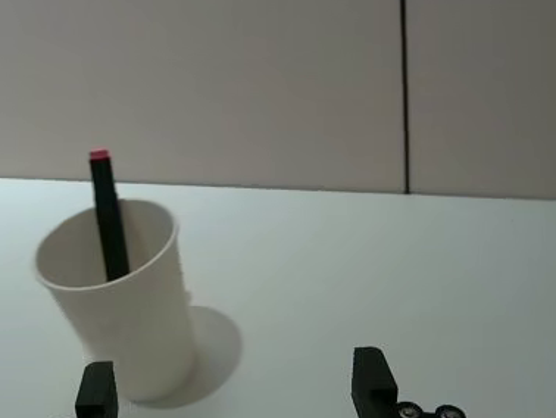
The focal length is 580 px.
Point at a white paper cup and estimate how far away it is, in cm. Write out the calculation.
Position in the image: (130, 320)
Opposite edges: (64, 311), (186, 293)
Size in pixels = √((186 - 64)² + (311 - 293)²) = 123 px
Actual size ≈ 7.4 cm
Distance = focal length · actual size / size in pixels = 580 · 7.4 / 123 = 34.9 cm
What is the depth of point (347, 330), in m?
0.41
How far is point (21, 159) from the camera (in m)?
0.68
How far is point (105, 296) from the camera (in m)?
0.32
